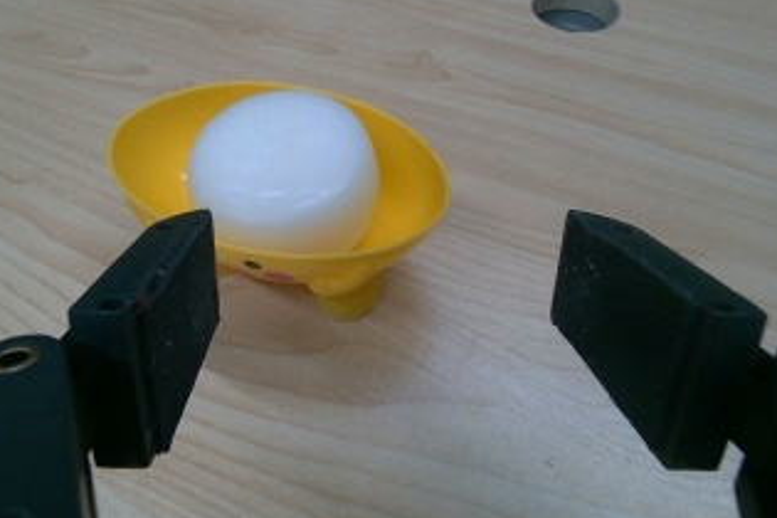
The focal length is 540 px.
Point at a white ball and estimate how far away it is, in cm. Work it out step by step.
Location: (282, 171)
Edges: (188, 172), (378, 172)
Size in the image = 378 - 188 = 190 px
True size ≈ 6.4 cm
Distance from the camera = focal length × true size / size in the image = 540 × 6.4 / 190 = 18.2 cm
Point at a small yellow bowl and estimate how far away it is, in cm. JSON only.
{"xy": [156, 134], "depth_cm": 21.3}
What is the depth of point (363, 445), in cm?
18.3
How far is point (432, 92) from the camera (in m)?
0.28
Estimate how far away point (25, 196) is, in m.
0.26
